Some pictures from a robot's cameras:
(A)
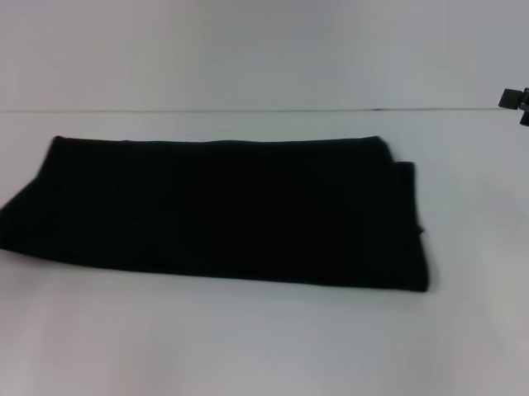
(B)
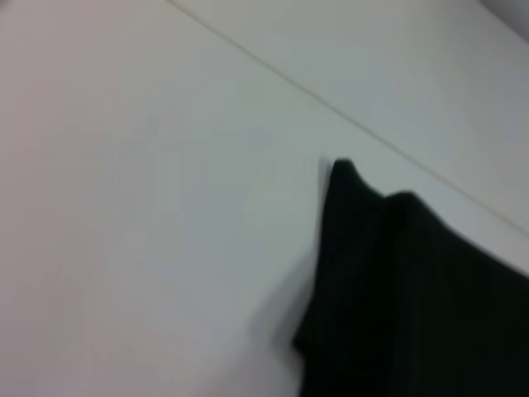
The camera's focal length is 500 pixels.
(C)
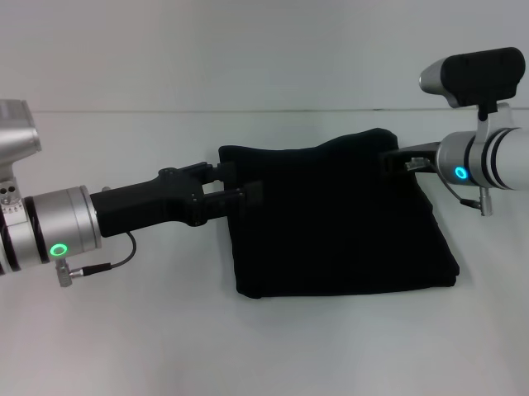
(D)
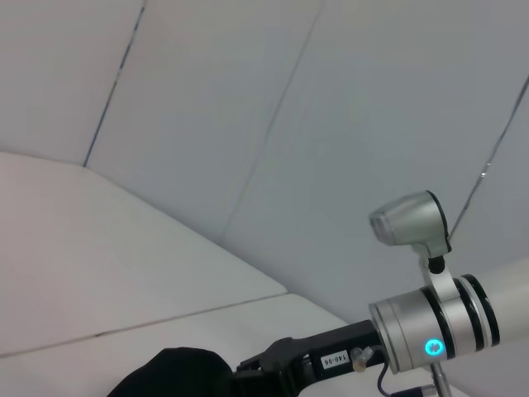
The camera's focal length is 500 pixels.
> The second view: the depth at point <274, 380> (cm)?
21.9 cm
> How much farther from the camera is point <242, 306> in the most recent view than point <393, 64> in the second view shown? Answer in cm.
24.5 cm
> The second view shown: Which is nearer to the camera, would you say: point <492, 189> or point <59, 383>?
point <59, 383>
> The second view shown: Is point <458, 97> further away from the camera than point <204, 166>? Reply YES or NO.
YES
